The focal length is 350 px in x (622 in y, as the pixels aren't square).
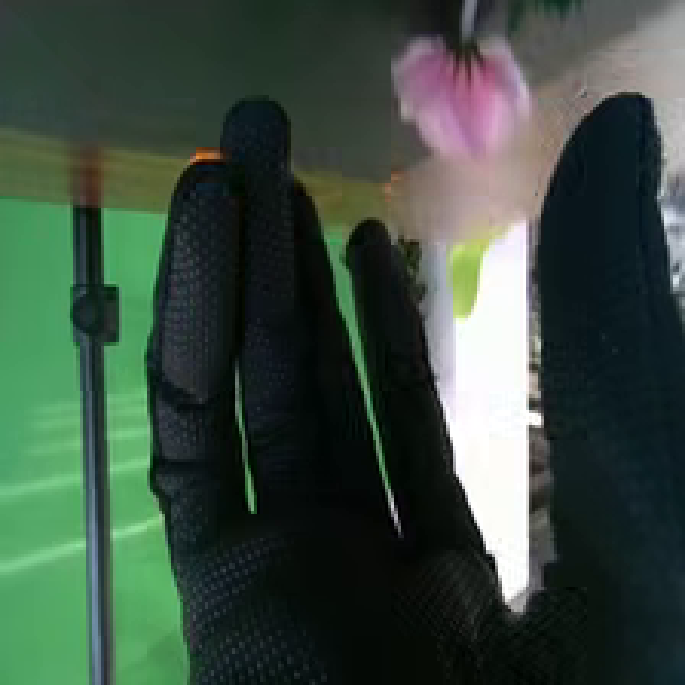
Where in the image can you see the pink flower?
(457, 96)

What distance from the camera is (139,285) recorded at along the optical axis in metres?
1.010

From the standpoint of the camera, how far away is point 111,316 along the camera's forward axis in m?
0.322

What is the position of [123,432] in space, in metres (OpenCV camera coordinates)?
(-0.639, 0.150, 0.988)

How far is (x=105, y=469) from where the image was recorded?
1.060ft

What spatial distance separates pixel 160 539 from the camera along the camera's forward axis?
102.8 centimetres

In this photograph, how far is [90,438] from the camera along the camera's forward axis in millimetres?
314

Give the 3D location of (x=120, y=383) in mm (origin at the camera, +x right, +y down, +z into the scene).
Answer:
(-647, 71, 986)

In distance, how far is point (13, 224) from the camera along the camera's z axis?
90.3 cm

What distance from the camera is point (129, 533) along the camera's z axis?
39.14 inches

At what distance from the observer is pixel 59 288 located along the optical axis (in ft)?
3.122
